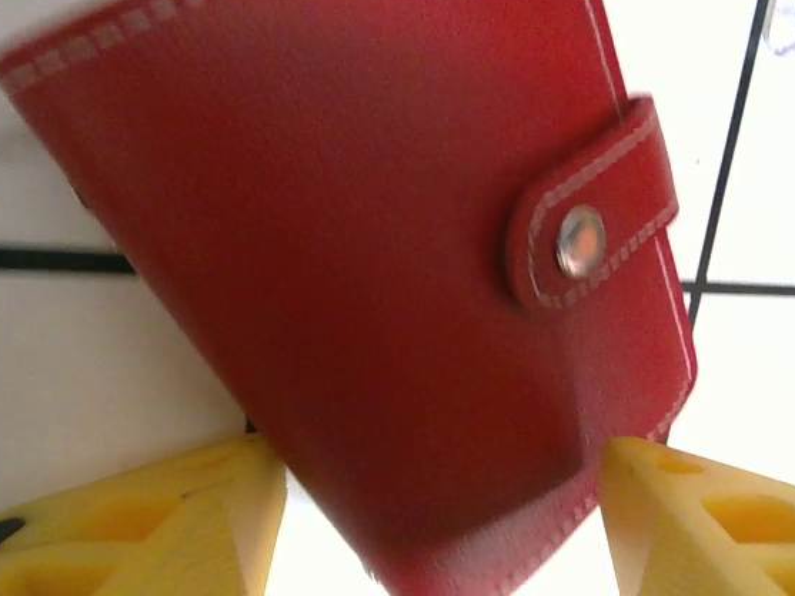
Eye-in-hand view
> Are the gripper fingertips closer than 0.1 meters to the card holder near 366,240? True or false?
True
